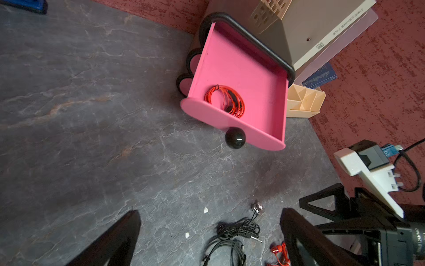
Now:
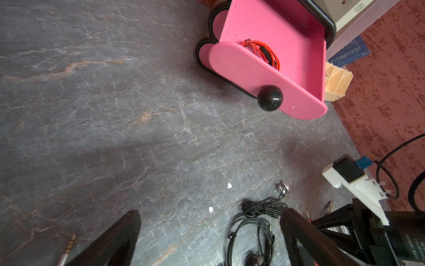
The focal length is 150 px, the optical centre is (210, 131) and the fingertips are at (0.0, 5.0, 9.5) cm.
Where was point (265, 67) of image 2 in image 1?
[227, 116]
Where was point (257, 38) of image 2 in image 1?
[225, 82]
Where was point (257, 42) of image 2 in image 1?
[225, 87]
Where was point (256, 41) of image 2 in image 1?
[224, 86]
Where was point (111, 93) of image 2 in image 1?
[94, 131]
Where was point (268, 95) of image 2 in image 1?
[233, 136]
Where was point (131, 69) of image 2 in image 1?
[114, 105]
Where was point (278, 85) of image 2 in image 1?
[241, 127]
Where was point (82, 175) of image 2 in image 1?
[65, 213]
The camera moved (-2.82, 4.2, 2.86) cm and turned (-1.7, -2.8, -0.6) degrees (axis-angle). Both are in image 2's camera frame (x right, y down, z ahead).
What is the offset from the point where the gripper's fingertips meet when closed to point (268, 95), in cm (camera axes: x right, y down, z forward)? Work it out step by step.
In image 1: (233, 136)
Lens distortion: small, but non-square pixels can throw off triangulation
Depth ≈ 17.9 cm
Right of the camera ≈ 6.9 cm
Down from the camera ≈ -4.1 cm
From the fingertips = (right, down, depth) − fingertips = (6.9, -4.1, 17.9) − (0.0, 5.0, 9.5) = (6.9, -9.1, 8.4) cm
Between the fingers? no
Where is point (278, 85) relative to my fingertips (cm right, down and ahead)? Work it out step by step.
In image 1: (241, 127)
Lens distortion: small
Corrected for the turn = (241, 127) rotated by (1.7, 2.8, 0.6) degrees = (249, 123)
Disparity in y = 123 − 85 = 38 px
Pixels from centre = 123 − 131 = -8 px
Depth = (focal length × move down − pixels from centre × move ahead) / disparity = (150 × 4.2 − (-8) × 2.86) / 38 = (630 − (-22.88)) / 38 = 652.88 / 38 = 17.2 cm
Right of the camera ≈ 7.8 cm
Down from the camera ≈ -5.0 cm
From the fingertips = (right, down, depth) − fingertips = (7.8, -5.0, 17.2) − (0.0, 5.0, 9.5) = (7.8, -10.0, 7.7) cm
Between the fingers? no
